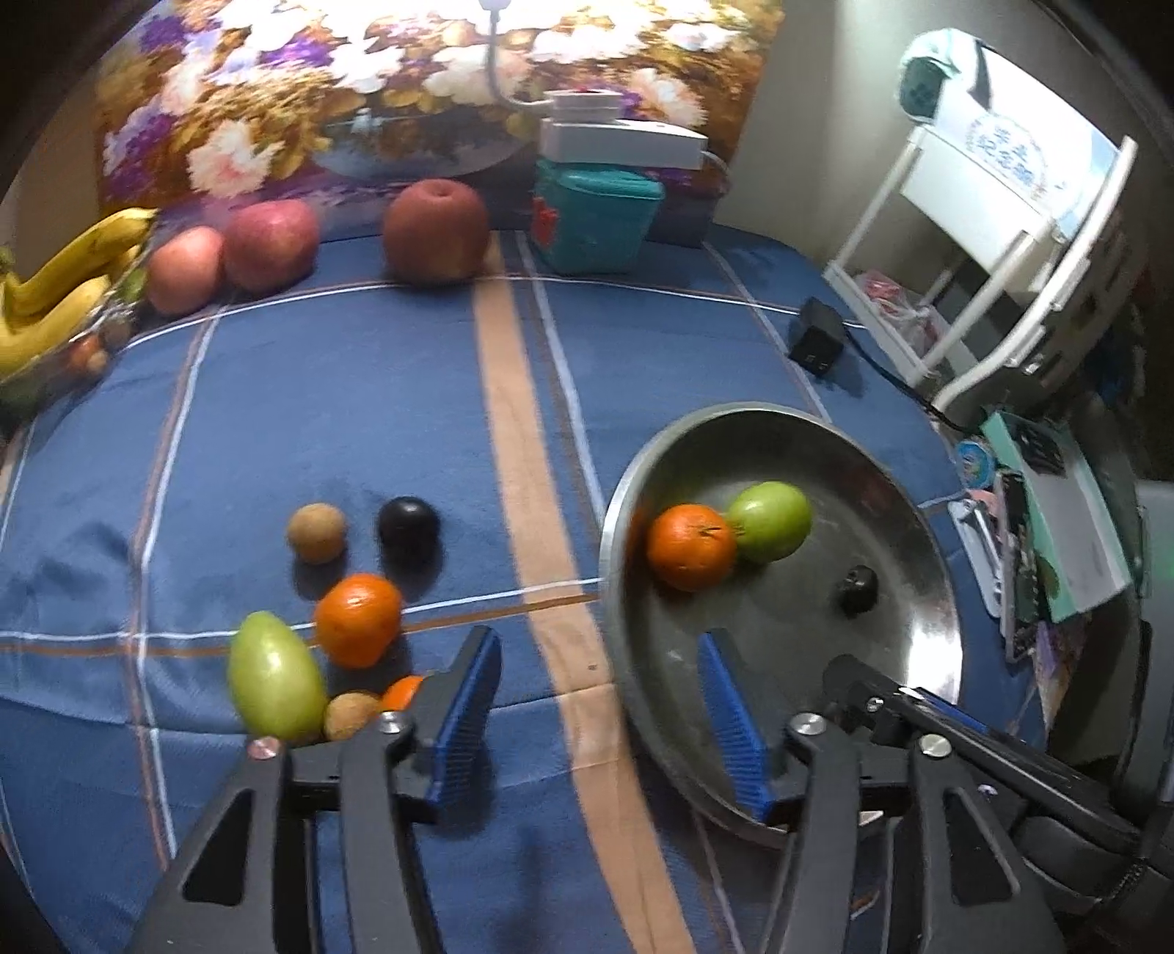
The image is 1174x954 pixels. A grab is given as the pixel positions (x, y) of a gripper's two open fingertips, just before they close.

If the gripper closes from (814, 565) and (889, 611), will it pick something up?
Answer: Yes

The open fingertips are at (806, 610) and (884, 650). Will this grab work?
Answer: No

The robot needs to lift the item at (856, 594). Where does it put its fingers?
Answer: [[820, 605], [879, 591]]

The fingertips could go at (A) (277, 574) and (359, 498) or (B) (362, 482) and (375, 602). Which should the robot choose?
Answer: A

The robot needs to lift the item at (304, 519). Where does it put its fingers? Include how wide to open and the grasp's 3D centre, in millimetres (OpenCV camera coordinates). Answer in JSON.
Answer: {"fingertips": [[302, 580], [328, 501]], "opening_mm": 38, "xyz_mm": [-120, 10, 168]}

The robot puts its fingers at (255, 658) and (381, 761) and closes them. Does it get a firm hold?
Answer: No

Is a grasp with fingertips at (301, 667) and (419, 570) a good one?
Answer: Yes

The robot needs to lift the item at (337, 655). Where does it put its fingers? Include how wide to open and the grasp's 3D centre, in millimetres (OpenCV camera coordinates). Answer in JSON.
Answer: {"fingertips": [[330, 582], [408, 678]], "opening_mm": 51, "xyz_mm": [-88, 44, 156]}

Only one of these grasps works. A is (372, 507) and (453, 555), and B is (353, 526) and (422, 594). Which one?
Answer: A

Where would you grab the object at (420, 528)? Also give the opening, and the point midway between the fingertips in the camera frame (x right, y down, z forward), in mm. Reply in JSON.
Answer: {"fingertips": [[362, 521], [459, 541]], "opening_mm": 45, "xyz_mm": [-79, 6, 181]}

